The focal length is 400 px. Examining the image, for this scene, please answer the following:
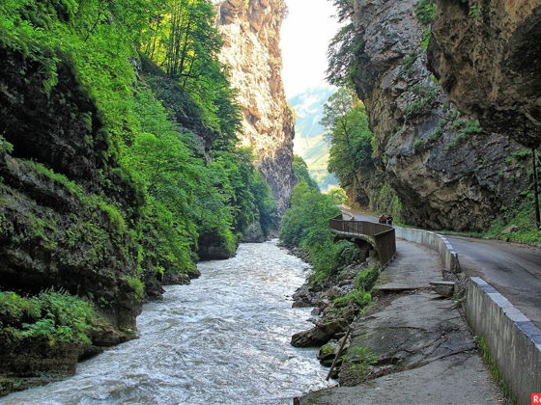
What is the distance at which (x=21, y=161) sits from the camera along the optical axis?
9.12 m

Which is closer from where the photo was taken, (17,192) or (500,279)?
(17,192)

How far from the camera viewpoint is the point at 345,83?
44212mm

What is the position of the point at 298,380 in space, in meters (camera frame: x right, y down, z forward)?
(0.65, 4.04, 9.00)

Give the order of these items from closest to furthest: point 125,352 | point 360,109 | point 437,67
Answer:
point 125,352, point 437,67, point 360,109

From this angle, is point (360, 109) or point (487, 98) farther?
point (360, 109)

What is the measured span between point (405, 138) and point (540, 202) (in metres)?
12.0

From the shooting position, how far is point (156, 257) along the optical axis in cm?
1865

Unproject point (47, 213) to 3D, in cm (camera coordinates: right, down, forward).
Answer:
(-524, 26, 942)

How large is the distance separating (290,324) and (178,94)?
26.4 meters

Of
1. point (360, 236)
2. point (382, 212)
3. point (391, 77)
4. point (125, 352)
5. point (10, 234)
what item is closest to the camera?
point (10, 234)

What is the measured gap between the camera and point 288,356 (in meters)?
10.8

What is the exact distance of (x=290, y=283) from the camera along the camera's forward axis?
82.0ft

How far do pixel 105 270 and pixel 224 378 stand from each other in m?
4.62

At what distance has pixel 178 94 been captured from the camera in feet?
115

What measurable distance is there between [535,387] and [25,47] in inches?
431

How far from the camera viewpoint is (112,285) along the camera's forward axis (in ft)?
37.4

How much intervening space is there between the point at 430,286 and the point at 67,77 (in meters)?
11.6

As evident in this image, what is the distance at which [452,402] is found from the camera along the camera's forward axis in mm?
4669

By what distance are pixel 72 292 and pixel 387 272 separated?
33.9ft

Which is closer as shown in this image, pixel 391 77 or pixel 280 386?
pixel 280 386

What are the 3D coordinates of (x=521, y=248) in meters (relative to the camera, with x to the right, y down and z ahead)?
(11.34, 2.07, 17.81)

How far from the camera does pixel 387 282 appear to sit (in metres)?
12.7
